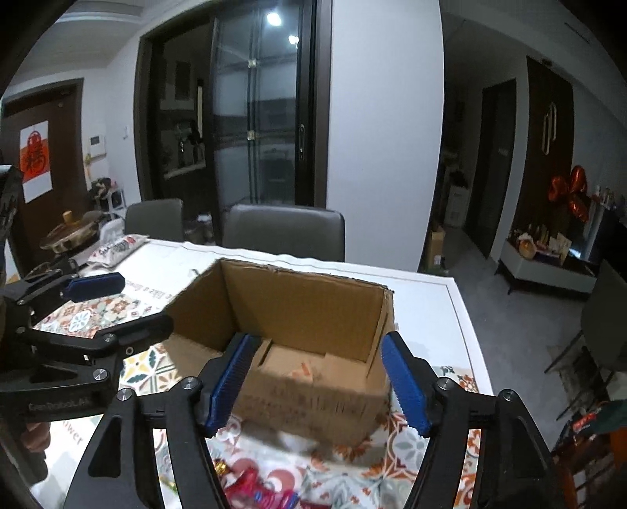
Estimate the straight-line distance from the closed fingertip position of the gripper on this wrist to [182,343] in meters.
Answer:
0.14

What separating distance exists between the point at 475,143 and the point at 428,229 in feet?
7.81

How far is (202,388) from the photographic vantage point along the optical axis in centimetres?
7.7

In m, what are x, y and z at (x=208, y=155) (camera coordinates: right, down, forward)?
(-0.736, -0.776, 1.385)

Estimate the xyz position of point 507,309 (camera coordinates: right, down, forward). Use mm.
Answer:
(1540, 324, 1491)

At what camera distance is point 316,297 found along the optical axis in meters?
0.30

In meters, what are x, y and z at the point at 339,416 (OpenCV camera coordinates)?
(0.019, 0.126, 0.179)

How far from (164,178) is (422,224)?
2057 mm

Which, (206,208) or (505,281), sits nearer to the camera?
(505,281)

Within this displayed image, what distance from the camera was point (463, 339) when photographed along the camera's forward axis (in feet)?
1.26

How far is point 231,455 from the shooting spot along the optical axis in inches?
8.40

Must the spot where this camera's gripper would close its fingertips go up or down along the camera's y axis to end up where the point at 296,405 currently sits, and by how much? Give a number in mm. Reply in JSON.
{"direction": "down", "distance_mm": 81}

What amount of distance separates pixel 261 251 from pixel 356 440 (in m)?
0.57

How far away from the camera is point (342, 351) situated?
33.9cm

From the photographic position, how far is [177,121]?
2.14 metres

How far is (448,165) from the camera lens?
296.1 cm

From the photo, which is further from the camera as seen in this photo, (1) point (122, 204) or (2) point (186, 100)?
(2) point (186, 100)

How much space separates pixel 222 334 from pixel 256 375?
190 mm

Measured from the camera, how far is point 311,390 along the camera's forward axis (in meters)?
0.16

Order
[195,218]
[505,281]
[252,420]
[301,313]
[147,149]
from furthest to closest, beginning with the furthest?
1. [195,218]
2. [505,281]
3. [147,149]
4. [301,313]
5. [252,420]

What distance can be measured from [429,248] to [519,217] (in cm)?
133.4

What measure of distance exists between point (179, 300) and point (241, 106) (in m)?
1.45

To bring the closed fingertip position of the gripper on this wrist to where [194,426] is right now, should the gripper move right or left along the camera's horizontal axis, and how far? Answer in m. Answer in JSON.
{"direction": "left", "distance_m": 0.040}

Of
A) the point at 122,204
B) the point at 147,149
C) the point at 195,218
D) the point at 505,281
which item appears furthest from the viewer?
the point at 195,218

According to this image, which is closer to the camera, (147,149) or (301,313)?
(301,313)

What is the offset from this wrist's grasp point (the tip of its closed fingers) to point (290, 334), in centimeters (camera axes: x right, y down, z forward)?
(-4.0, 5.9, 21.9)

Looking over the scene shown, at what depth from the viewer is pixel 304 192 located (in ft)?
4.55
